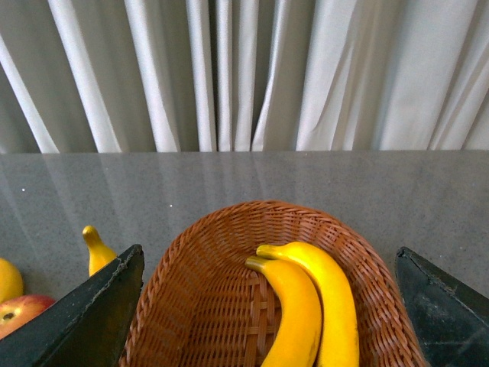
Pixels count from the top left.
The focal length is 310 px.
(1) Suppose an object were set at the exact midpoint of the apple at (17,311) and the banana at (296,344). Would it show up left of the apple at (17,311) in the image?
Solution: no
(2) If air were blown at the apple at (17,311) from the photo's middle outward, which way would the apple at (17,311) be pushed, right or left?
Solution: left
